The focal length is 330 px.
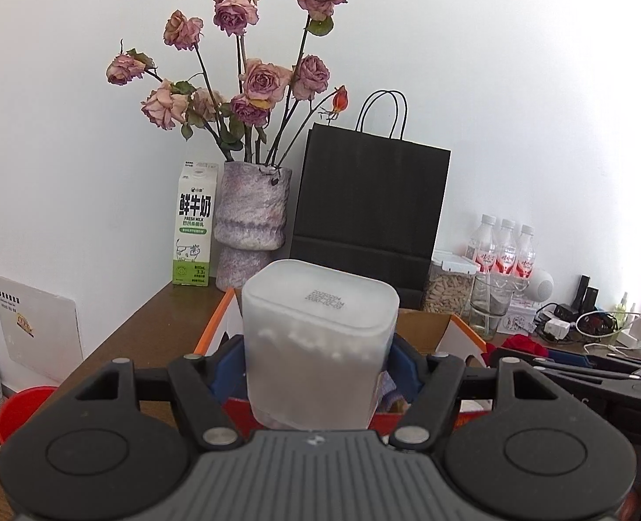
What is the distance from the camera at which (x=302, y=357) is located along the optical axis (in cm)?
12.0

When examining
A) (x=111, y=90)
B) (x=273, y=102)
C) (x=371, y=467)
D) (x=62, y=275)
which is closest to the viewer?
(x=371, y=467)

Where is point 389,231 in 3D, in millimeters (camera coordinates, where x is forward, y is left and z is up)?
(568, -122, 51)

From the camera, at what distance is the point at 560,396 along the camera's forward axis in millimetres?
64

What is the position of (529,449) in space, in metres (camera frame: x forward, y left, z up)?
(0.047, -0.042, -0.037)

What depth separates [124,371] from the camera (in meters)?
0.08

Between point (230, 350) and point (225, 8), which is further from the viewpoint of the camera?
point (225, 8)

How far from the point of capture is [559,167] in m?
0.65

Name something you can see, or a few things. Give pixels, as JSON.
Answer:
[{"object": "red bin", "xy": [26, 409]}]

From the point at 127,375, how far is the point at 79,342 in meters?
0.93

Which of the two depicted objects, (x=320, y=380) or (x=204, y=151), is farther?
(x=204, y=151)

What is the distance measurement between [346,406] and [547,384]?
79 mm

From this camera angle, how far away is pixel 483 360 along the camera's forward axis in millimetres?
362

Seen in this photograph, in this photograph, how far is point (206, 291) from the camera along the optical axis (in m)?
0.59

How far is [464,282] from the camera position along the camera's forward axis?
59.6cm

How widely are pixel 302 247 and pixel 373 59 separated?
42.4cm

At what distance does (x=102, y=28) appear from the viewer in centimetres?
52.8

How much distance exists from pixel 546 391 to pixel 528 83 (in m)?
0.84
